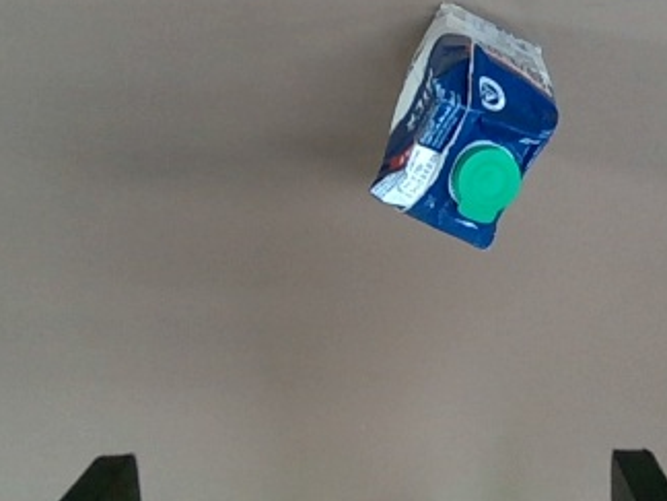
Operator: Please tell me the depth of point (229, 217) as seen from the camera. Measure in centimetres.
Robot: About 61.7 centimetres.
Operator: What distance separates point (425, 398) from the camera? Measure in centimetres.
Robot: That's 65.9 centimetres.
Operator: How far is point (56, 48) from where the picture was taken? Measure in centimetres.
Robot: Around 58.2 centimetres.
